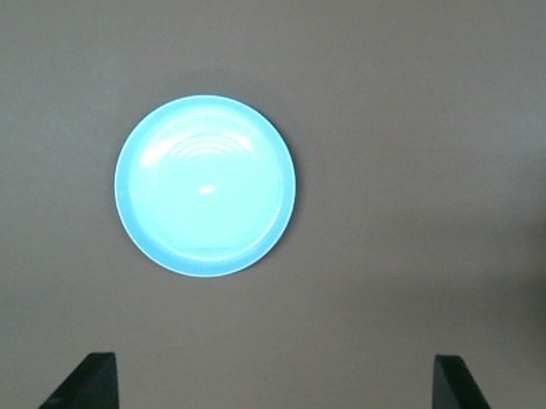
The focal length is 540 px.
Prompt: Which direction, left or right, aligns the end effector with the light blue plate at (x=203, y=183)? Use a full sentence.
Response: Relative to the gripper, the light blue plate at (x=203, y=183) is on the left.

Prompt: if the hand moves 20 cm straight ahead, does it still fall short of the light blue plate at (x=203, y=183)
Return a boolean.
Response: true

